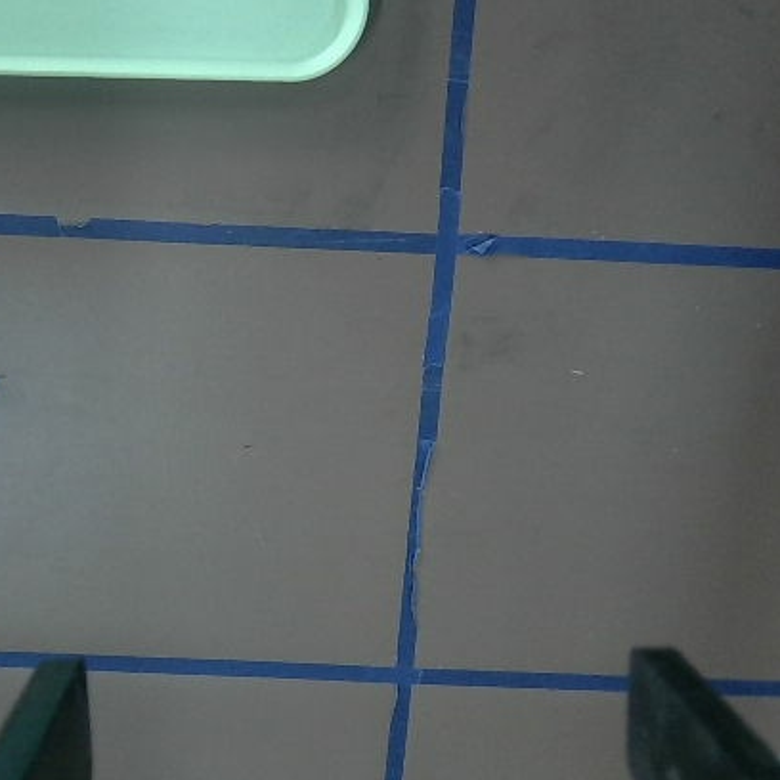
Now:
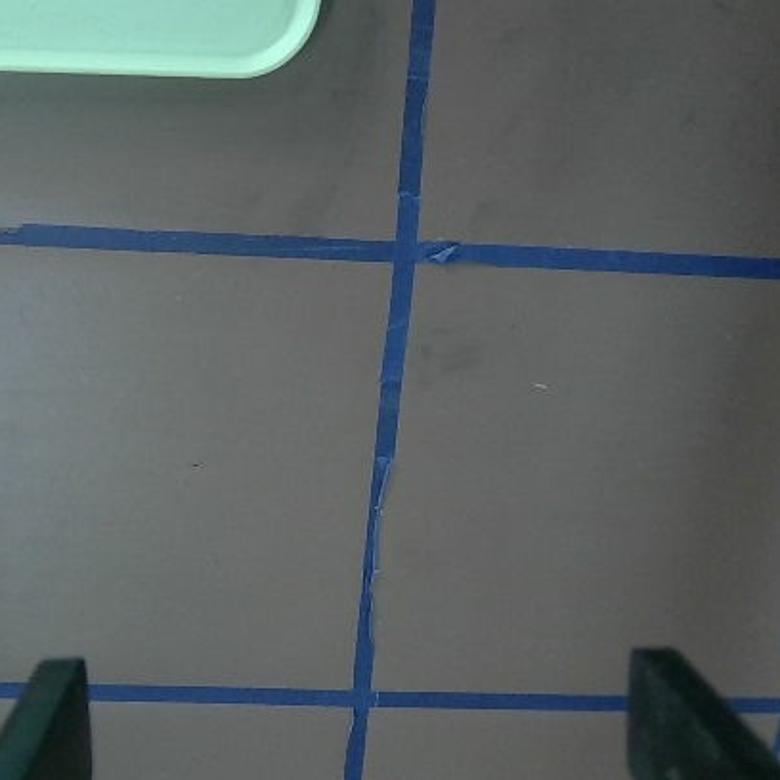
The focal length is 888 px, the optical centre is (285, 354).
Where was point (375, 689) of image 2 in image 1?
[418, 666]
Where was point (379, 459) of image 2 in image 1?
[422, 442]
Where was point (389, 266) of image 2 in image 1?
[431, 258]
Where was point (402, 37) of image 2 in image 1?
[444, 42]
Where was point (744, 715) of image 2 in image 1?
[779, 699]
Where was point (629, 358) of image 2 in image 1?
[662, 346]
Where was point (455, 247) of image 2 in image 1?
[494, 239]
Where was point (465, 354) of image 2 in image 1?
[504, 341]
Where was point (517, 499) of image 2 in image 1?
[554, 482]
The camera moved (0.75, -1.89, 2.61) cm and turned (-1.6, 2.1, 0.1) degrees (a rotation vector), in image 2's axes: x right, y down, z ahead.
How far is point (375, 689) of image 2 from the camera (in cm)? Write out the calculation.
Same point in image 1: (418, 666)
Lens distortion: small
Without the rotation = (418, 666) rotated by (1.6, -2.1, -0.1) degrees = (384, 637)
Shift in y = 637 − 689 = -52 px
Pixels from centre = 637 − 354 = 283 px
Depth = (focal length × move down − pixels from centre × move ahead) / shift = (888 × (-1.89) − 283 × 2.61) / (-52) = (-1678.32 − 738.63) / (-52) = -2416.95 / (-52) = 46.5 cm
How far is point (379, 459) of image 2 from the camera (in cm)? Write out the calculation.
Same point in image 1: (422, 442)
Lens distortion: small
Without the rotation = (422, 442) rotated by (1.6, -2.1, -0.1) degrees = (389, 416)
Shift in y = 416 − 459 = -43 px
Pixels from centre = 416 − 354 = 62 px
Depth = (focal length × move down − pixels from centre × move ahead) / shift = (888 × (-1.89) − 62 × 2.61) / (-43) = (-1678.32 − 161.82) / (-43) = -1840.14 / (-43) = 42.8 cm
